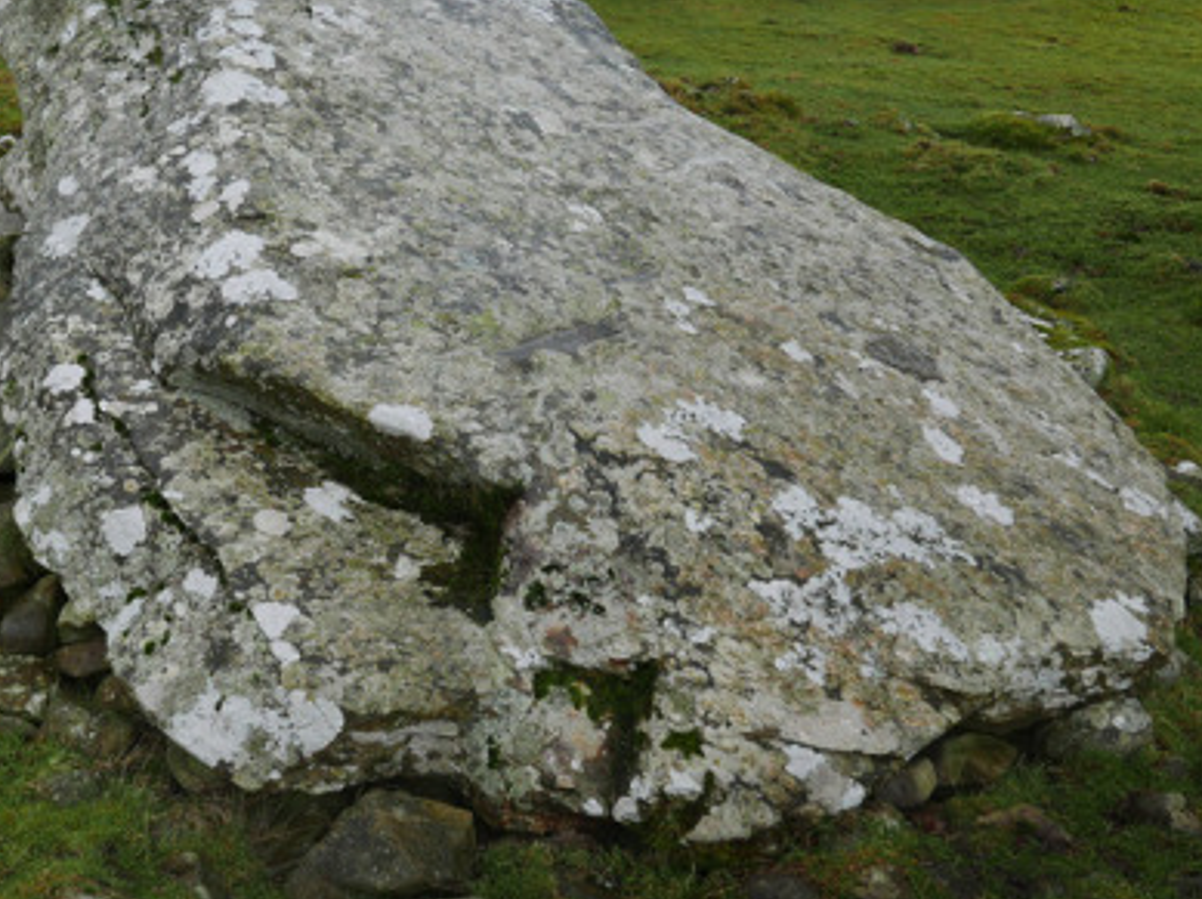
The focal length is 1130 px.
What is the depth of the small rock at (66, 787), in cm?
519.5
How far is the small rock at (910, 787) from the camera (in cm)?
535.2
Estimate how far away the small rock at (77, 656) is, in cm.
578.9
